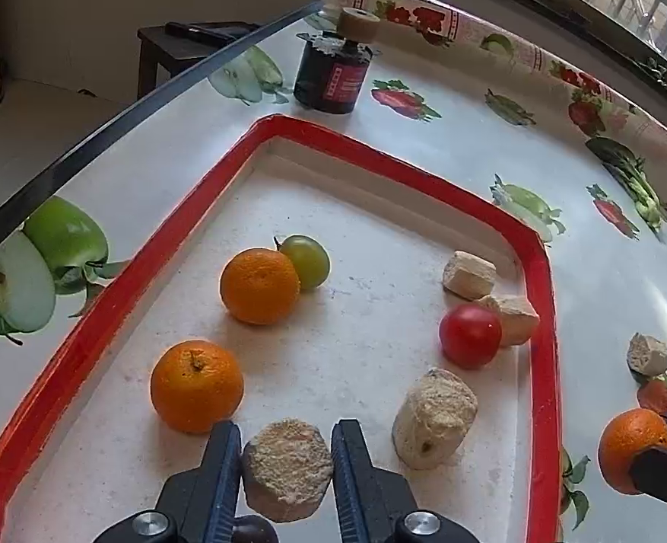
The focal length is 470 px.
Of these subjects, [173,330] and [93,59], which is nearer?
[173,330]

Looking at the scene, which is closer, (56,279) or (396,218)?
(56,279)

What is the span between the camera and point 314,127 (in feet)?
0.996

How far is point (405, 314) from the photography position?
0.253m

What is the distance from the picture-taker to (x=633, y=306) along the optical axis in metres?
0.353

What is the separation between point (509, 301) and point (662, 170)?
2.117 feet

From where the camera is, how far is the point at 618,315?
33.4cm

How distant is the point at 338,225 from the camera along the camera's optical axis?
0.286m

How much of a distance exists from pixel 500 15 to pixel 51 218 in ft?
4.550

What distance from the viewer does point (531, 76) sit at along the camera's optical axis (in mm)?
606

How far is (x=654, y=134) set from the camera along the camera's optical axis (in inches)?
24.58

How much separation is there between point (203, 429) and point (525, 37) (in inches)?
56.76

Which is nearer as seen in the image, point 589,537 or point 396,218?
point 589,537

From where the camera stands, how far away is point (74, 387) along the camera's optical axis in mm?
154

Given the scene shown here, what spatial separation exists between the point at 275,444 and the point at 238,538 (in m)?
0.047

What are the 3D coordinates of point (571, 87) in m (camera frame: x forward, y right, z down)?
(0.615, 0.369, -0.285)

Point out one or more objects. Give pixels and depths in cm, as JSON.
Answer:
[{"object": "red tomato", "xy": [469, 336], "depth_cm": 22.4}, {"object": "green tomato", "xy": [308, 262], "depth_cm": 23.0}, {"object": "red-rimmed tray", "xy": [48, 379], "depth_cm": 13.7}, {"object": "beige crumbly chunk", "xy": [286, 477], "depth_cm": 10.7}]

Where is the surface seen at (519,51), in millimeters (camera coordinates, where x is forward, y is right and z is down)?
(545, 254, -296)
